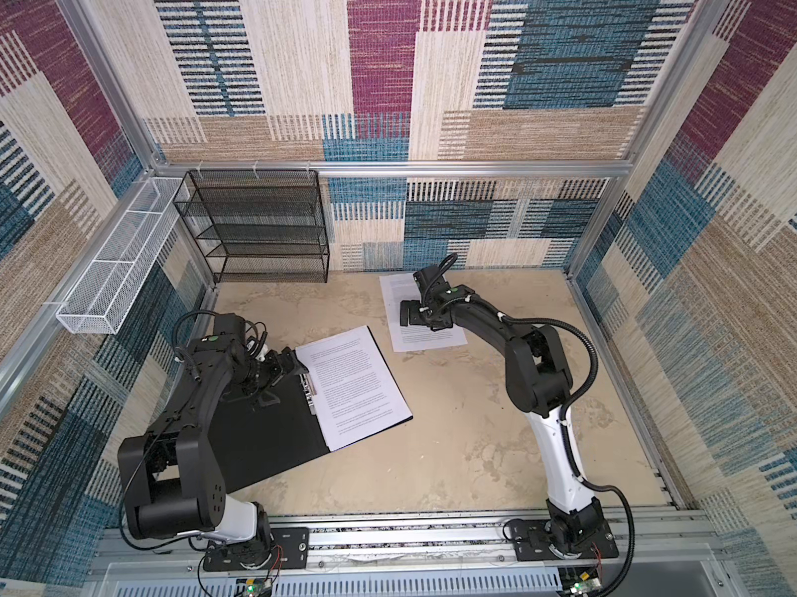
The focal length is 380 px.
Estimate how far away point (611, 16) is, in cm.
74.0
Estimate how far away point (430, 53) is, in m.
0.776
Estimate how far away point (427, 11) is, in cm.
72.0
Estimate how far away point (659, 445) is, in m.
0.911
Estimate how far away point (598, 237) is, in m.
1.125
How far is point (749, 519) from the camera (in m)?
0.690
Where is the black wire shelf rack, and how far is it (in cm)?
(250, 226), 112.3 cm
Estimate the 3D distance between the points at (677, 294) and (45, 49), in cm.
132.3
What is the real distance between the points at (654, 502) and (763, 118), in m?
0.765
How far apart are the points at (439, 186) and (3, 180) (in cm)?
88.4
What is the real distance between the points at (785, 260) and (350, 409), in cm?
85.9
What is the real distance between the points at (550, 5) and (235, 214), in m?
0.881
